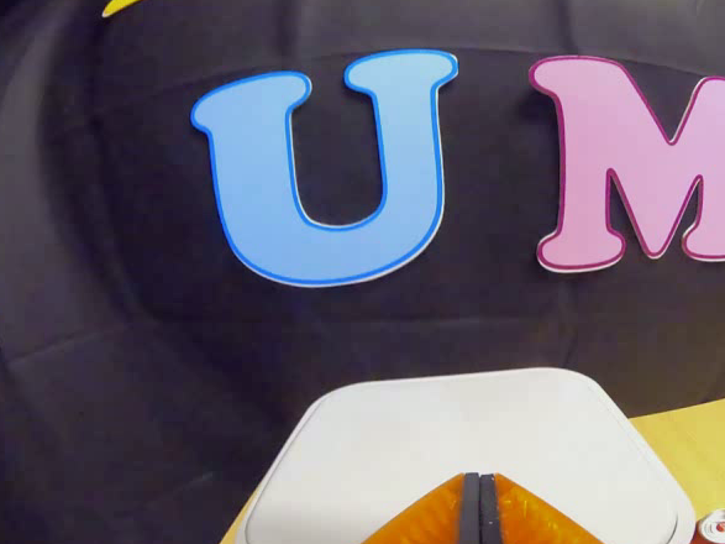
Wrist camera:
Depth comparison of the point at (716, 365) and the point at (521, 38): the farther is the point at (716, 365).
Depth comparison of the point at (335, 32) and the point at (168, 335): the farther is the point at (168, 335).
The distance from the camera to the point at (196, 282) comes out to fifty-four centimetres.
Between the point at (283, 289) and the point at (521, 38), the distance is forty-six centimetres.
